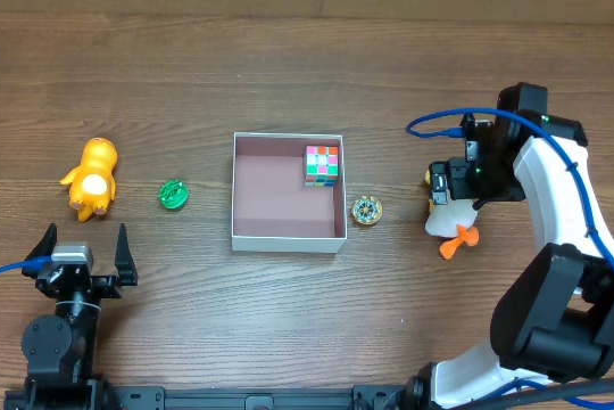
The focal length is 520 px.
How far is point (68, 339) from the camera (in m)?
0.587
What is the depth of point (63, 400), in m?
0.626
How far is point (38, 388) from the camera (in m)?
0.644
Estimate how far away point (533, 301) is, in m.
0.464
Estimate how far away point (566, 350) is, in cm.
47.4
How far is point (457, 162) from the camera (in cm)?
78.8
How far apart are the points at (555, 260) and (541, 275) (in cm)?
1.9
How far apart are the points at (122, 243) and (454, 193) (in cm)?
49.1
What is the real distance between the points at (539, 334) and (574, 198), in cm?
14.4
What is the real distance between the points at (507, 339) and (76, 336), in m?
0.463
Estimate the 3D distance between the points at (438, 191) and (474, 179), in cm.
6.2
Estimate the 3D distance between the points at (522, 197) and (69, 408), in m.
0.705
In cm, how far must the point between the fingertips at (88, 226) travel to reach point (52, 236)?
5.1
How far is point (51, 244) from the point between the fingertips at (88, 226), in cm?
5.7
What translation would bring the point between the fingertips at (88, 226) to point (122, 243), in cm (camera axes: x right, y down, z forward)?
5.8, 2.2, -3.3
